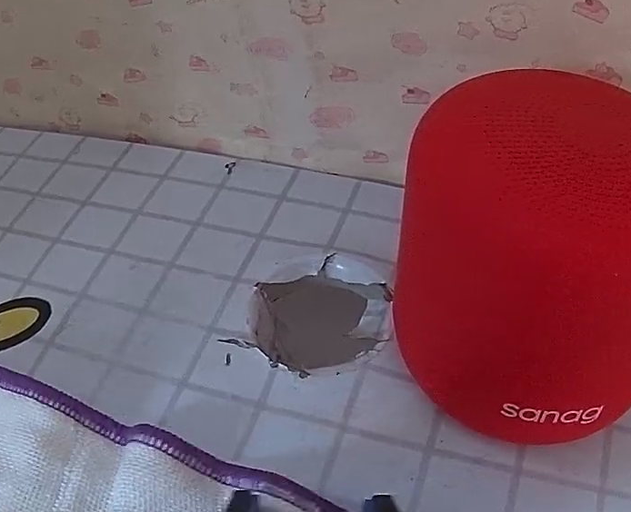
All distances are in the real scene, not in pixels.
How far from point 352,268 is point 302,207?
3.5 cm

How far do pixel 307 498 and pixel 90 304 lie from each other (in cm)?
10.2

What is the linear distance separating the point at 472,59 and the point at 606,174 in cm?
8.2

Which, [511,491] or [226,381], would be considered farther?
[226,381]

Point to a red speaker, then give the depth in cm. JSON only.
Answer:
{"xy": [549, 266], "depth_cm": 12.8}

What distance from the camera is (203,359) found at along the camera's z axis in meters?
0.201

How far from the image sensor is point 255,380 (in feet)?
0.639

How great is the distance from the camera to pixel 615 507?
16.0 cm

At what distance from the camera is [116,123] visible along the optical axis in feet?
0.924

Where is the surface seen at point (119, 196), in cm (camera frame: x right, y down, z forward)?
(-7.6, -2.4, 25.6)

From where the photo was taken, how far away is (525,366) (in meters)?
0.147

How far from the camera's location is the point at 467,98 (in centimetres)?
15.8

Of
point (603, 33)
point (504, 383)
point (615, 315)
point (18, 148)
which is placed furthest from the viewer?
point (18, 148)

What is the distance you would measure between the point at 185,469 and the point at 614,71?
16.9cm

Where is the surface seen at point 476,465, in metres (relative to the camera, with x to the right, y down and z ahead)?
(0.044, 0.056, 0.173)

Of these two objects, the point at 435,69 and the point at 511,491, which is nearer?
the point at 511,491

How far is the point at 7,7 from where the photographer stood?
24.9 centimetres

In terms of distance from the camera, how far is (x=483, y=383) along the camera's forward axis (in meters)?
0.158
